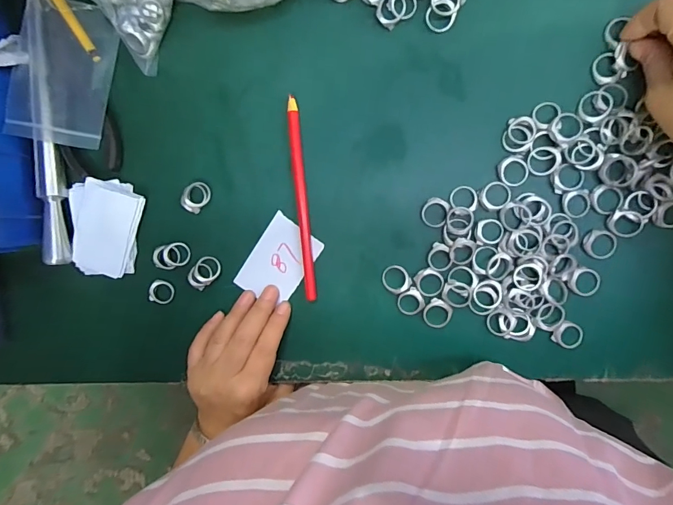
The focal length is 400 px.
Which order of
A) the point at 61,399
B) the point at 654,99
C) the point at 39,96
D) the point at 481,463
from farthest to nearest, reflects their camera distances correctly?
the point at 61,399
the point at 39,96
the point at 654,99
the point at 481,463

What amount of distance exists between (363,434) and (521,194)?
8.50 inches

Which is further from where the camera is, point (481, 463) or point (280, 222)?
point (280, 222)

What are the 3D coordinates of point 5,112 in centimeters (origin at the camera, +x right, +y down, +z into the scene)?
(-29.0, -12.3, 35.4)

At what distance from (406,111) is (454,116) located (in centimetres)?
3.8

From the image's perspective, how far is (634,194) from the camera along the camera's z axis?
0.307 metres

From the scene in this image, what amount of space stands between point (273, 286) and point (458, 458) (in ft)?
0.661

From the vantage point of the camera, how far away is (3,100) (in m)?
0.352

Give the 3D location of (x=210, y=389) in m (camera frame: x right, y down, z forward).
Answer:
(-0.105, 0.115, 0.339)

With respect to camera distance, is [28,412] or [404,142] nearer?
[404,142]

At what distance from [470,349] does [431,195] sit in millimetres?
132

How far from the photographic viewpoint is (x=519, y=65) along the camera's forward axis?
12.27 inches

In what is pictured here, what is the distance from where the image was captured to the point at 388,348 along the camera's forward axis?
347 millimetres

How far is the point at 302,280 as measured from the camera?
1.157ft

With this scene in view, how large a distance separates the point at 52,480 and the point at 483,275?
5.597ft

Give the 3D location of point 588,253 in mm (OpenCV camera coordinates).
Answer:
(198, 1, 317)

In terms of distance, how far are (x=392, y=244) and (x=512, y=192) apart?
103 millimetres

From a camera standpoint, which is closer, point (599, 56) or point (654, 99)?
point (654, 99)

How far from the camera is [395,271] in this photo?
339 mm

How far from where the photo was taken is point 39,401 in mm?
1356

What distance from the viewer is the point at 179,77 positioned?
1.158 feet

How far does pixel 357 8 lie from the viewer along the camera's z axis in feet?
1.060

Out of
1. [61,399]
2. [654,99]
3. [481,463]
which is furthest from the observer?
[61,399]
